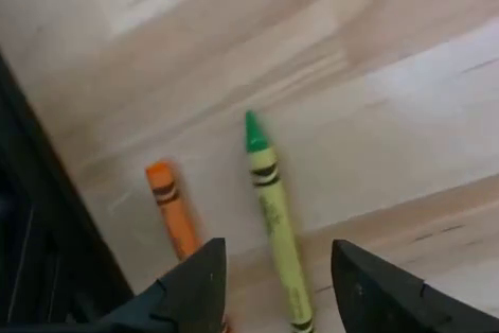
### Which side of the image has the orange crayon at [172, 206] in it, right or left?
Left.

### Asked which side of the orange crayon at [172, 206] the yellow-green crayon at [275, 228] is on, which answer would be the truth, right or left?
Right.

